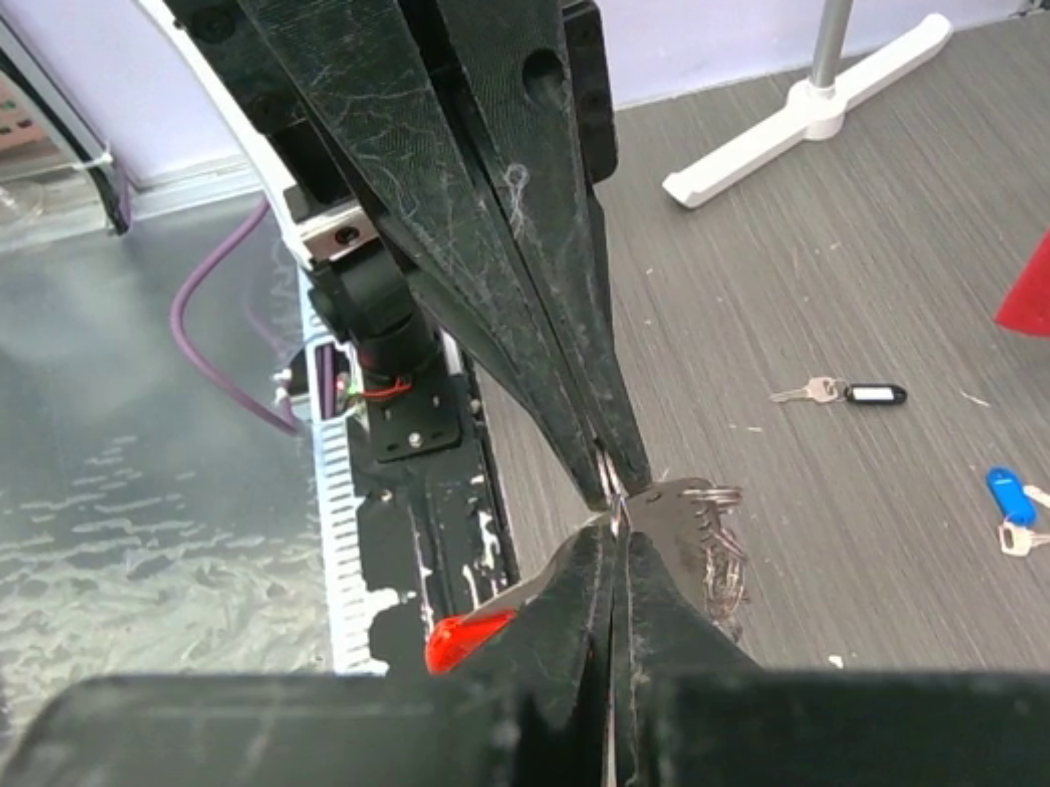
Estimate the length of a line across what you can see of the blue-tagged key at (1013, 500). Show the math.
Actual span ≈ 4.9 cm
Opposite edges: (995, 467), (1028, 527)
Apparent span = sqrt((1028 - 995)^2 + (527 - 467)^2) = 68 px
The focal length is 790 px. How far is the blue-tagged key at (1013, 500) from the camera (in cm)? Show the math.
Distance from the camera = focal length * actual span / apparent span = 790 * 4.9 / 68 = 56.9 cm
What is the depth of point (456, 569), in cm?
56.9
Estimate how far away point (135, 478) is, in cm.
62.2
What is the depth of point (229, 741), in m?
0.03
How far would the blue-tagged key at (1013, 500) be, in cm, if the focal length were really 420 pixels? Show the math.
Distance from the camera = focal length * actual span / apparent span = 420 * 4.9 / 68 = 30.3 cm
